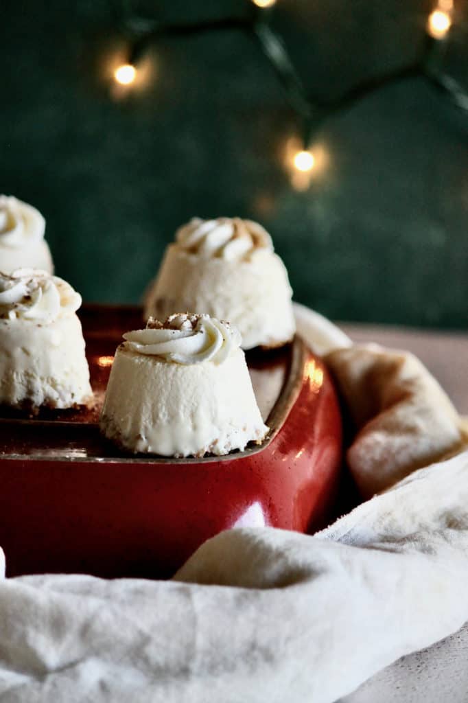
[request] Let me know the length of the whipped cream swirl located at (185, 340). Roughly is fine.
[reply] 0.05 m.
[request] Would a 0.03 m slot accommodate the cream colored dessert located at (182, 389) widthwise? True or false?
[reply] False.
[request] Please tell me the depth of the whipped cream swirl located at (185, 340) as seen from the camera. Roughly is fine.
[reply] 0.56 m.
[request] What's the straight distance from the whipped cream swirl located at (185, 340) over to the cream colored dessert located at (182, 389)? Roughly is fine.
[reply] 0.02 m.
